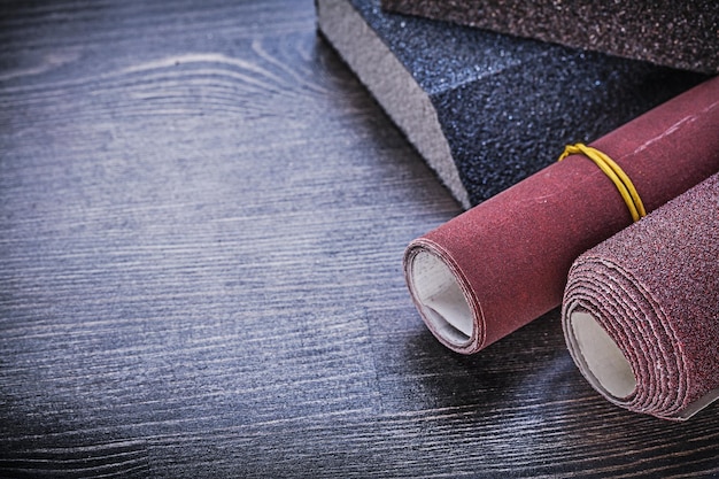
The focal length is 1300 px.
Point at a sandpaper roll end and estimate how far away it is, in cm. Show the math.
Pixel: (443, 296)
Edge pixels: (412, 241), (474, 352)
Size in pixels = √((474 − 412)² + (352 − 241)²) = 127 px
Actual size ≈ 3.8 cm
Depth = focal length × actual size ÷ size in pixels = 1300 × 3.8 ÷ 127 = 38.9 cm
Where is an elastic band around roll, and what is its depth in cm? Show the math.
Pixel: (612, 175)
Edge pixels: (576, 144), (646, 210)
Size in pixels = √((646 − 576)² + (210 − 144)²) = 96 px
Actual size ≈ 2.8 cm
Depth = focal length × actual size ÷ size in pixels = 1300 × 2.8 ÷ 96 = 37.9 cm
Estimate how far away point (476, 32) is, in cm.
44.9
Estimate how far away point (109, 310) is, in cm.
41.3
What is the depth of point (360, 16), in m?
0.457
